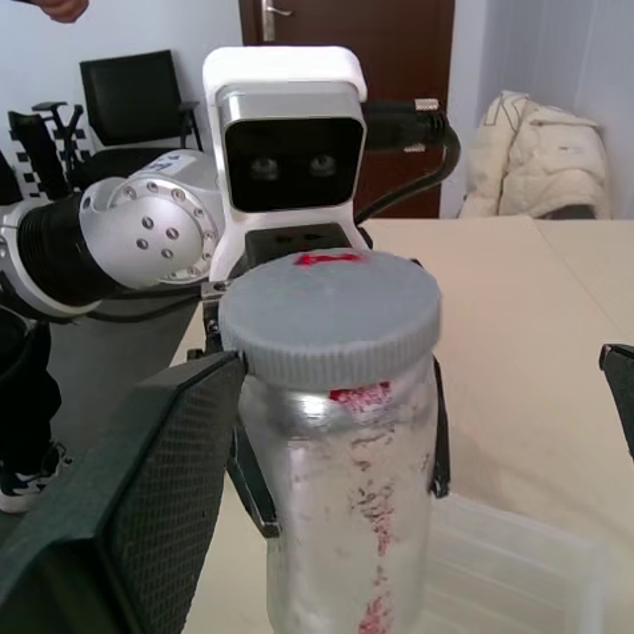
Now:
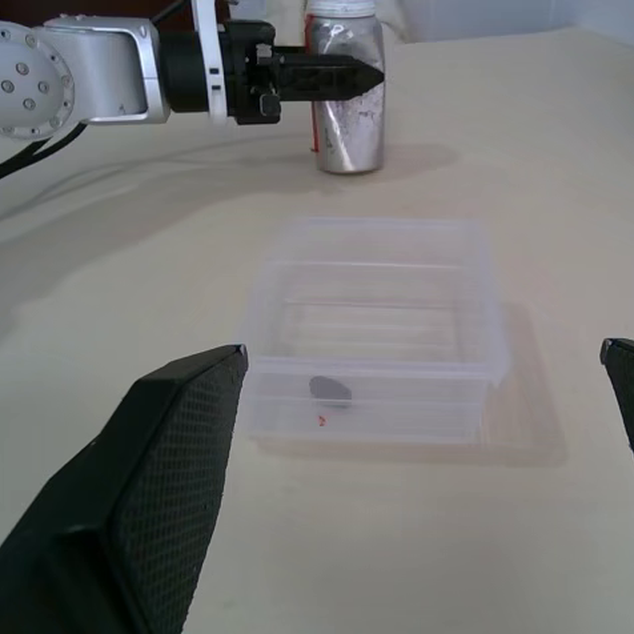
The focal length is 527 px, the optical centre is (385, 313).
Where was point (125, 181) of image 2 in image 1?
hidden
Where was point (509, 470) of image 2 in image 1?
out of view
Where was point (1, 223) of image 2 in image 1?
hidden
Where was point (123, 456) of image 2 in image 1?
on the gripper
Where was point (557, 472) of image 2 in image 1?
out of view
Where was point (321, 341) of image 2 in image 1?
[438, 587]
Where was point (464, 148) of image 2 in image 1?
hidden
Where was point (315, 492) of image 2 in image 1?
out of view
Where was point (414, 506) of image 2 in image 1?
out of view
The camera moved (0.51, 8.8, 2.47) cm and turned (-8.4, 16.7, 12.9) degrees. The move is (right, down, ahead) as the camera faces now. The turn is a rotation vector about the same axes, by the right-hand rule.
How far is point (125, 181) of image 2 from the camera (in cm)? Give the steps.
Match in image 1: hidden, so can't triangulate
Depth ≈ 39.5 cm
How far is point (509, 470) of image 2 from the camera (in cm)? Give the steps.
Match in image 1: out of view, so can't triangulate
Depth ≈ 20.6 cm
